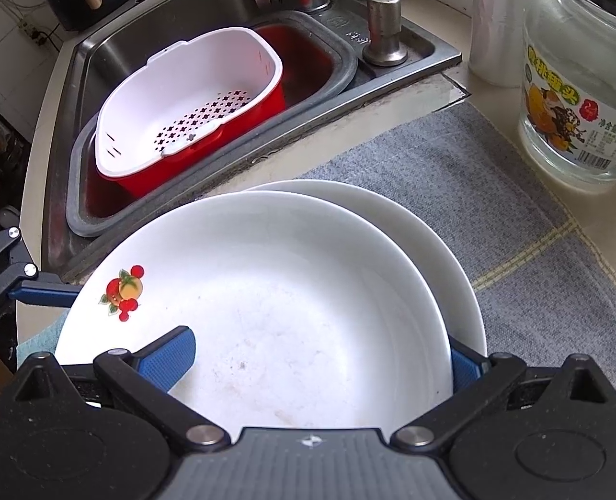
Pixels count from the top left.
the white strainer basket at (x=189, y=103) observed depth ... 42 cm
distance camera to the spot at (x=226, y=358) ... 15 cm
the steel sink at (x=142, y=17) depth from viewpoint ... 57 cm
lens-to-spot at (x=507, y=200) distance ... 19 cm
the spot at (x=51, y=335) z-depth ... 23 cm
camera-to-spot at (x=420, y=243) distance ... 15 cm
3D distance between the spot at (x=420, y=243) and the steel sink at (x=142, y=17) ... 76 cm
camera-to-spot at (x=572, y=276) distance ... 16 cm
